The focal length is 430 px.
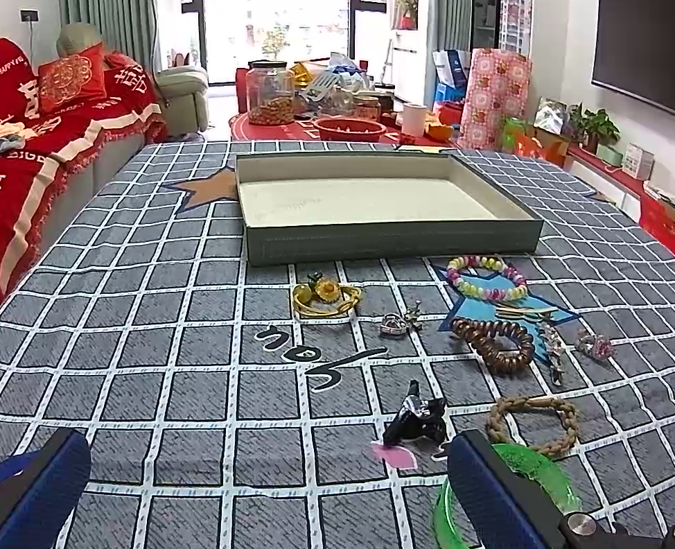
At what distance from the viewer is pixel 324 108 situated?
138.5 cm

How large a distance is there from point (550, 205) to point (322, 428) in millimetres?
482

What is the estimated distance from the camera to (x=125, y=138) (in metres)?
1.774

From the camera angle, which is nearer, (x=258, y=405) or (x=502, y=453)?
(x=502, y=453)

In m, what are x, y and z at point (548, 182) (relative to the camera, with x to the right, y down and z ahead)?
(0.352, -0.154, 0.636)

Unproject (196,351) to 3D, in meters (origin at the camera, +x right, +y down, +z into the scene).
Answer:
(-0.087, 0.047, 0.251)

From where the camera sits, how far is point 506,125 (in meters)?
2.572

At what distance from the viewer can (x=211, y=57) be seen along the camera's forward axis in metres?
4.220

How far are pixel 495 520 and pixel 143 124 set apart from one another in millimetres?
2242

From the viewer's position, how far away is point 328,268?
34.6 centimetres

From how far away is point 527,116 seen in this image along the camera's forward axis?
2.628 metres

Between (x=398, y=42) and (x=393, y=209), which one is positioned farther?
(x=398, y=42)

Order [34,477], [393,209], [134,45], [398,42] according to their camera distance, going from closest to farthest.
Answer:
[34,477]
[393,209]
[134,45]
[398,42]

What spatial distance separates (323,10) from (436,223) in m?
4.796

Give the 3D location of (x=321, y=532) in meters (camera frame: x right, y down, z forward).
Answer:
(-0.003, 0.110, 0.159)

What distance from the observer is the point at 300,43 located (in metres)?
4.312

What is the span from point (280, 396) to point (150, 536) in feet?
0.342

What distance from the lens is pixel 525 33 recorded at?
2.407 m

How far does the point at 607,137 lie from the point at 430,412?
8.676 feet

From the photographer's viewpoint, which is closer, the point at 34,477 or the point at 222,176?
the point at 34,477

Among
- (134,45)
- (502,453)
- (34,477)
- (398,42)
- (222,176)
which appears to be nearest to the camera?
(34,477)

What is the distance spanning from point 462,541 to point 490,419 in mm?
77

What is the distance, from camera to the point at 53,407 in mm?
198
